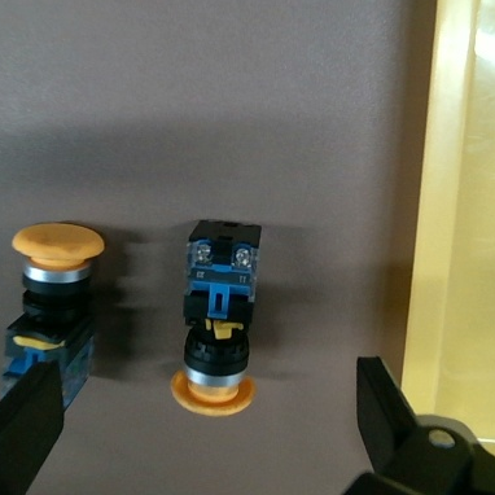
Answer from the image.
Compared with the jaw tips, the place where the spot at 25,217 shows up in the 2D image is higher.
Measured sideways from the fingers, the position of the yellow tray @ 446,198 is 91 millimeters right.
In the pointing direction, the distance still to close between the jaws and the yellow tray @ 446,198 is 37 millimeters.
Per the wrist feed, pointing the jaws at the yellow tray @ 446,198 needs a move up.
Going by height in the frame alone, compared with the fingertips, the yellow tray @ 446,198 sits higher.
